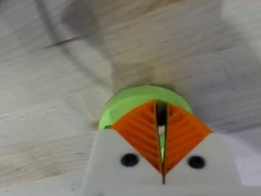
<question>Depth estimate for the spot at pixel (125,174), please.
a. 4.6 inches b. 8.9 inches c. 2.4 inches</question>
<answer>a</answer>
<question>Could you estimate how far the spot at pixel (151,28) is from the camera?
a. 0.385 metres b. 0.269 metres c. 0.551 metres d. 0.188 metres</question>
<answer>d</answer>
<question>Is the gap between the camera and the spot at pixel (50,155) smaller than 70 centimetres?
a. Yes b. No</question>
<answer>a</answer>
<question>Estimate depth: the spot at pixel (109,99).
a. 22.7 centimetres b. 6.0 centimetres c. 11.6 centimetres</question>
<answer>a</answer>
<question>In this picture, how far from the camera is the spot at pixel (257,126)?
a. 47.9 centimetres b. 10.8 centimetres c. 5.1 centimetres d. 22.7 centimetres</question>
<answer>d</answer>
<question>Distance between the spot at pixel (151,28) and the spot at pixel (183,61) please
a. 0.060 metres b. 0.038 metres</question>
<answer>b</answer>
